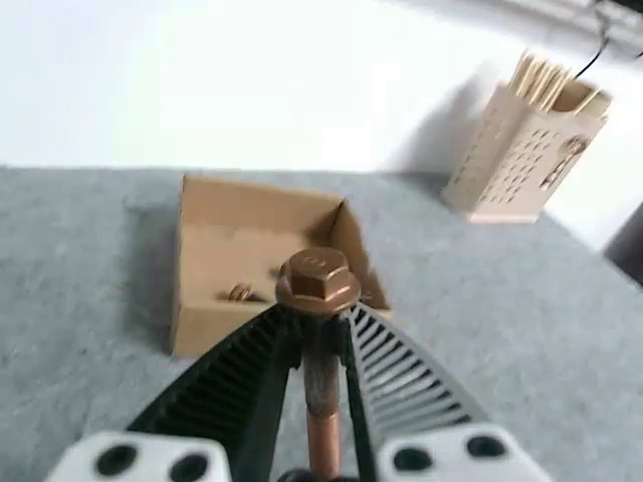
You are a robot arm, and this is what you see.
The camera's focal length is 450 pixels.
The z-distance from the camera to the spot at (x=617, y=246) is 111.9 cm.
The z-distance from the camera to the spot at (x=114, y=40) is 38.3 cm.
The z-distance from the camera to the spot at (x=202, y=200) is 40.4 cm.
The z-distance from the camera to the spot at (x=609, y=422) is 38.2 cm.
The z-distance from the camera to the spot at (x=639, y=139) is 83.1 cm.
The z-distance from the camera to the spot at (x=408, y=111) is 58.4 cm.
